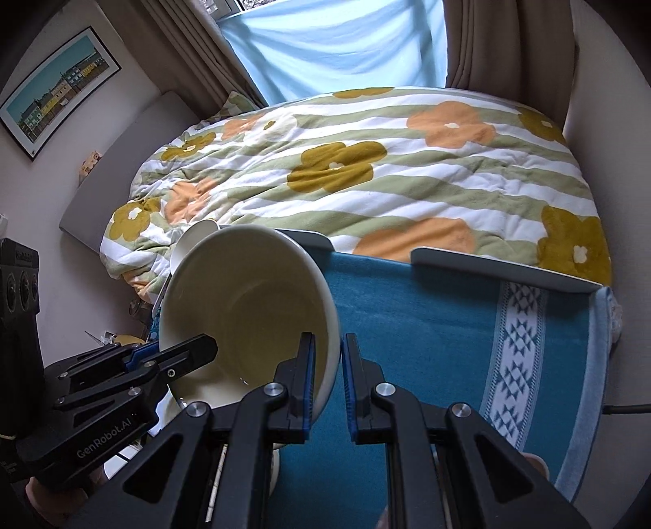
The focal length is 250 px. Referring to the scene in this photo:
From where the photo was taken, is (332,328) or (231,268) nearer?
(332,328)

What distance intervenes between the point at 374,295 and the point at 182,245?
0.326 metres

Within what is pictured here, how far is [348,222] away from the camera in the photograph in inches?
22.10

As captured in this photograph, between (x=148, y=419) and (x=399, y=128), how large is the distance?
861 mm

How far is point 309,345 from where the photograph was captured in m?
0.106

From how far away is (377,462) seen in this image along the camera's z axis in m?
0.203

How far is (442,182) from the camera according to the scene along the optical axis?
536 millimetres

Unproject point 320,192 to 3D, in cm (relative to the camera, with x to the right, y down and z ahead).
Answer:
(-1.3, -23.0, 64.4)

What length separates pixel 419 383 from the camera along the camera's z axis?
0.230 meters

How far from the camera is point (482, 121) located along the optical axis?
57.3cm

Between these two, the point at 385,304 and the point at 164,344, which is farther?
the point at 385,304

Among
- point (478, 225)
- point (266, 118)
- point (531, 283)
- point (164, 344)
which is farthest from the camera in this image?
point (266, 118)

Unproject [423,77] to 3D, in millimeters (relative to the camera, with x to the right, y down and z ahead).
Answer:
(486, -997, 871)

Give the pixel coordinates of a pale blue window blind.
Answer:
(338,45)

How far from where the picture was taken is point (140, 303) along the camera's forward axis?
1.117 meters

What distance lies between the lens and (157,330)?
349mm

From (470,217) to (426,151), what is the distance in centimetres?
24.5

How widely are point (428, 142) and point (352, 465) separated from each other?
0.764 meters
